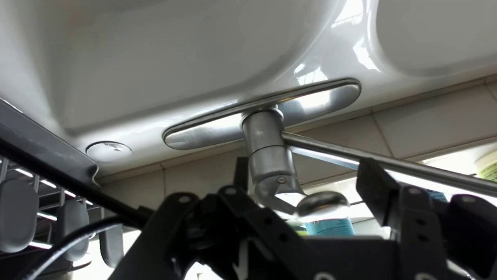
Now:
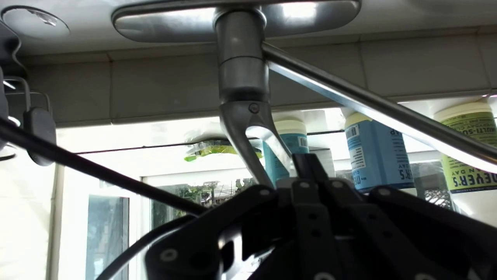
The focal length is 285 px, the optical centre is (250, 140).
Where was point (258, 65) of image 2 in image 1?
[280, 151]
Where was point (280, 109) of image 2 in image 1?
[313, 185]
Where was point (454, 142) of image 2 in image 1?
[480, 190]
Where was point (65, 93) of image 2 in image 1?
[130, 202]
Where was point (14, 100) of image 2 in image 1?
[93, 214]
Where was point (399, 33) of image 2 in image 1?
[407, 98]
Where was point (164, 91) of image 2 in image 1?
[208, 186]
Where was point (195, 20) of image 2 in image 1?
[225, 125]
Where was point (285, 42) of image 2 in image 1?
[305, 126]
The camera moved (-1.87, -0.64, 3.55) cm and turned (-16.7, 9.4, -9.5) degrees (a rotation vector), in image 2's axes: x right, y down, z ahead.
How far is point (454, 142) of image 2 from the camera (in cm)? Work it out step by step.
Same point in image 1: (480, 190)
Lens distortion: small
With the camera's turn undone = (480, 190) rotated by (16.7, -9.4, 9.5) degrees = (404, 135)
Disparity in x = 404 - 454 = -50 px
Pixels from centre = 404 - 250 = 154 px
Depth = (focal length * move right - pixels from centre * move ahead) / disparity = (285 * (-1.87) - 154 * 3.55) / (-50) = (-532.95 - 546.7) / (-50) = -1079.65 / (-50) = 21.6 cm
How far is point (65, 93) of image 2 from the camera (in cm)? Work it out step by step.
Same point in image 1: (130, 202)
Lens distortion: small
With the camera's turn undone = (130, 202) rotated by (16.7, -9.4, 9.5) degrees = (70, 94)
Disparity in x = 70 - 65 = 5 px, too small to triangulate
Estimated depth ~ 33.7 cm
